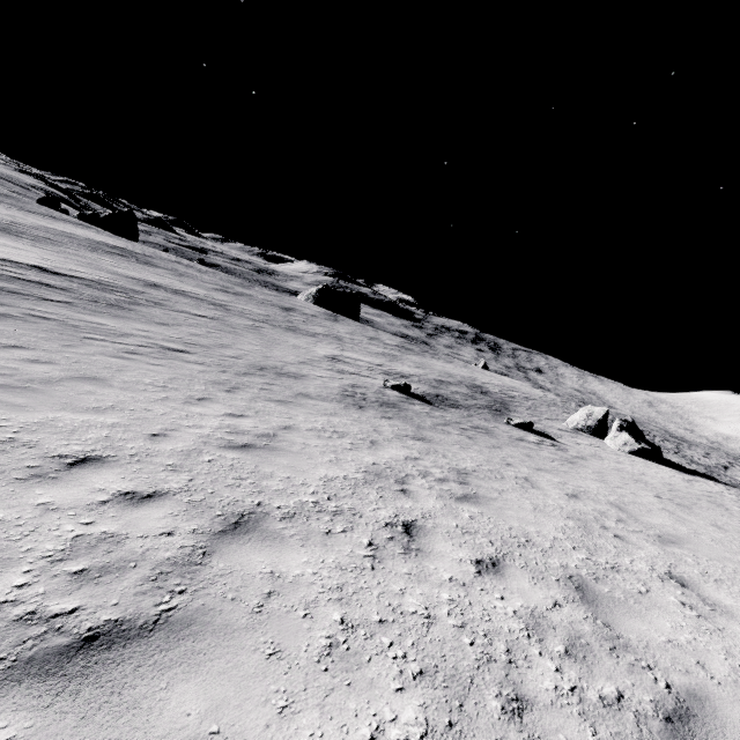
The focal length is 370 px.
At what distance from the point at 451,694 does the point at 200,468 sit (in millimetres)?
3957

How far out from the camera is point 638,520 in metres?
8.24

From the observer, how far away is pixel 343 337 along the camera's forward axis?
38156 mm

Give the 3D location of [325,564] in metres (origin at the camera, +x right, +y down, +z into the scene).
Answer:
(-0.44, 1.94, 3.69)

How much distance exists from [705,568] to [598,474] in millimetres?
7559

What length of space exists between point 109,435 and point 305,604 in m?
4.14

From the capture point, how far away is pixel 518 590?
4125mm

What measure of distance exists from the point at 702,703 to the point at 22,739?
4665 mm

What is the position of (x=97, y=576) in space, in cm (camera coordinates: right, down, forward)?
(-209, 159, 285)

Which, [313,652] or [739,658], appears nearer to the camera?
[313,652]

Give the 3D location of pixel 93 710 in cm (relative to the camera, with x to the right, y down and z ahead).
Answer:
(-145, 179, 194)

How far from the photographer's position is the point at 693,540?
7.64 meters

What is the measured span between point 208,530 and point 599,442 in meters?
26.2

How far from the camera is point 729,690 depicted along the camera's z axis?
3260mm

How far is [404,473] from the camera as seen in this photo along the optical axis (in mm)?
7328

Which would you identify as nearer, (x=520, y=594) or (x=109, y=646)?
(x=109, y=646)

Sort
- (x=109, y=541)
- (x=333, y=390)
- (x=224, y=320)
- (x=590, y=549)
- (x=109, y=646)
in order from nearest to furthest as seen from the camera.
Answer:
(x=109, y=646) < (x=109, y=541) < (x=590, y=549) < (x=333, y=390) < (x=224, y=320)

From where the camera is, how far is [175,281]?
35594mm

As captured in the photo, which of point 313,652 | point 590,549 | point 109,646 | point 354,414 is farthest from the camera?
point 354,414

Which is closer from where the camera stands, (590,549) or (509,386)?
(590,549)

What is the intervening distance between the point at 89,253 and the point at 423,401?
34.4 metres

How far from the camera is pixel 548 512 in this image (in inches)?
285

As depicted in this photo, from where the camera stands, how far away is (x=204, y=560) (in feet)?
10.9
